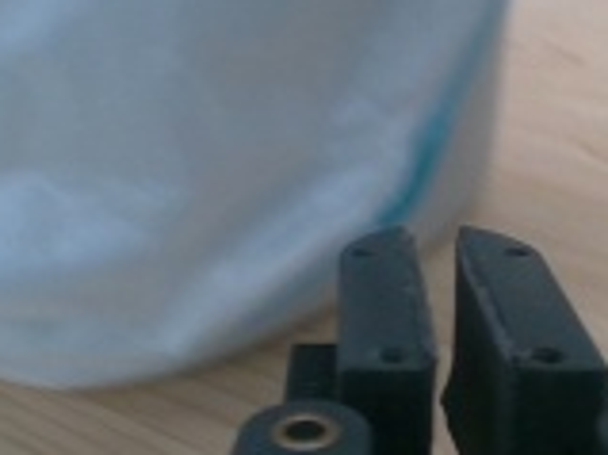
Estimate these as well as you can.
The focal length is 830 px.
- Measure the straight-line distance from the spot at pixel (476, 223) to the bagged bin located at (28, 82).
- ~6.4 inches
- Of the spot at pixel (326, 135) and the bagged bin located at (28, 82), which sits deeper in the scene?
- the spot at pixel (326, 135)
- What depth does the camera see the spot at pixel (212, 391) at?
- ~9.2 inches
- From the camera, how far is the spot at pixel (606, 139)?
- ~11.3 inches
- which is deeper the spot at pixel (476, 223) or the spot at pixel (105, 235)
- the spot at pixel (476, 223)
